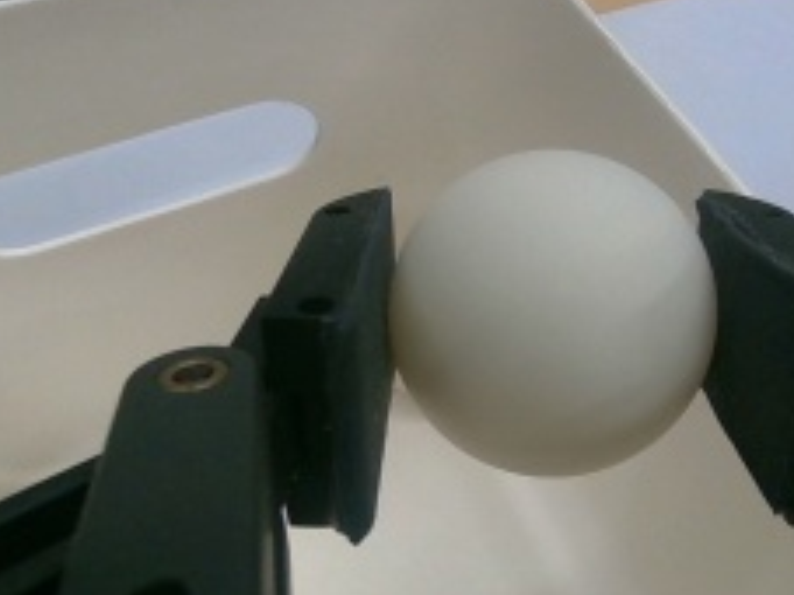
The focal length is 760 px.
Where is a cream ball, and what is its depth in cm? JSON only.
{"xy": [554, 313], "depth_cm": 9.7}
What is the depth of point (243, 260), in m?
0.209
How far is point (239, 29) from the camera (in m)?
0.159
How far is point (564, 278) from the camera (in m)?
0.098
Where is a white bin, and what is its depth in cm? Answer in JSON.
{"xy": [15, 92], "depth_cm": 14.7}
